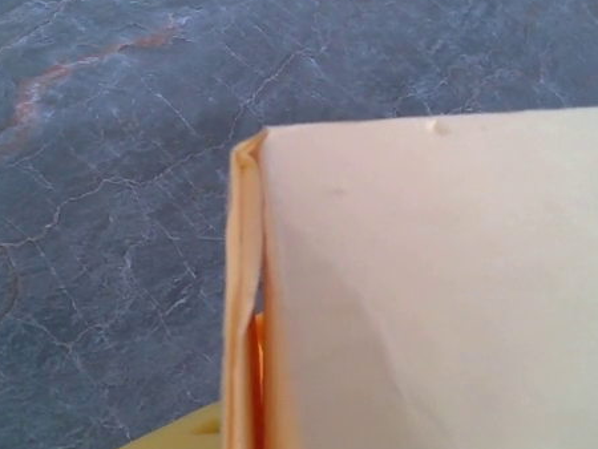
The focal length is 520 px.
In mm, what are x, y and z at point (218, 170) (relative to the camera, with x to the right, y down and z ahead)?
(-29, -19, 186)

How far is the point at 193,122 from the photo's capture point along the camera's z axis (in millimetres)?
192

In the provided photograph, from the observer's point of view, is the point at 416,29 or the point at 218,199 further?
the point at 416,29

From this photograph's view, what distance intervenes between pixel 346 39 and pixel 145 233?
0.514 feet

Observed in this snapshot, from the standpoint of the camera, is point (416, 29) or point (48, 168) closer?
point (48, 168)

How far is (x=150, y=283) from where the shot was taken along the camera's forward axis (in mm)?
154

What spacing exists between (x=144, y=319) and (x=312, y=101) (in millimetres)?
125

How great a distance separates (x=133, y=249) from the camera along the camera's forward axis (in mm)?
157

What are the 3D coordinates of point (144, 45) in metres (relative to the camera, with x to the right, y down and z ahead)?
(-0.061, -0.070, 0.201)

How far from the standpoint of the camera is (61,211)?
0.498ft

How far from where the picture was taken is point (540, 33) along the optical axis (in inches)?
14.51

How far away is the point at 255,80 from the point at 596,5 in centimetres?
36.2

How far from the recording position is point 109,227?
0.157 metres

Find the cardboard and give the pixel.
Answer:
(468, 328)

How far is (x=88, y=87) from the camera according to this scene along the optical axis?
17.9 cm

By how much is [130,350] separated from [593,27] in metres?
0.429

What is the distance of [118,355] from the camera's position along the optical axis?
0.139 metres

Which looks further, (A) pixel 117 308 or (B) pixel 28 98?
(B) pixel 28 98
